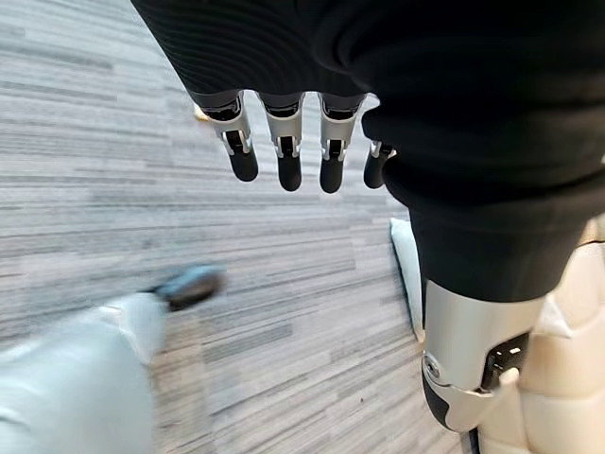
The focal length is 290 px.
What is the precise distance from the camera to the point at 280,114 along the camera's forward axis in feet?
0.473

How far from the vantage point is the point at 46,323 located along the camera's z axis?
1.493ft

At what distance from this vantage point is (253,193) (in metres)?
0.683

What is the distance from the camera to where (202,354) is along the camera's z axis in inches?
22.76

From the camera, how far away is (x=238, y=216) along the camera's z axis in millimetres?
656

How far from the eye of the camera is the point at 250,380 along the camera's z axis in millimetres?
628

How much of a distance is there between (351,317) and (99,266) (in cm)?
58.6

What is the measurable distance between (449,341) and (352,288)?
77.2cm

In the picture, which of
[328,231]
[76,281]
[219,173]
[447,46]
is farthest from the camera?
[328,231]

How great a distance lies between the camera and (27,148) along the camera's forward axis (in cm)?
47.4

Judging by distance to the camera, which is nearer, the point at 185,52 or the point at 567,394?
the point at 185,52

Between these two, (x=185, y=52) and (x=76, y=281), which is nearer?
(x=185, y=52)

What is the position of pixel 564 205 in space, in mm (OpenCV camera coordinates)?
(39, -6, 45)

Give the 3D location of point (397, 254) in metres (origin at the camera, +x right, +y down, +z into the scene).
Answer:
(0.285, 0.036, 0.936)

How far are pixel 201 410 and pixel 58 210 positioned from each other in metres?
0.434

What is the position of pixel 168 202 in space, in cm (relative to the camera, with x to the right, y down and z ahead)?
(-27.0, -7.9, 57.6)

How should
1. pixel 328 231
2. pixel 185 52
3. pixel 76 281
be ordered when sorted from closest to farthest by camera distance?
pixel 185 52
pixel 76 281
pixel 328 231

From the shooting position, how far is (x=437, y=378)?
0.072 meters

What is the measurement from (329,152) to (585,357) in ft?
3.232

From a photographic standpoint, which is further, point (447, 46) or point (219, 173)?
point (219, 173)

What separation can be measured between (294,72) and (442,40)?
0.048 metres

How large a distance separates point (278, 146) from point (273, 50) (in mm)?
96

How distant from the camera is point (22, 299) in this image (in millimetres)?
444
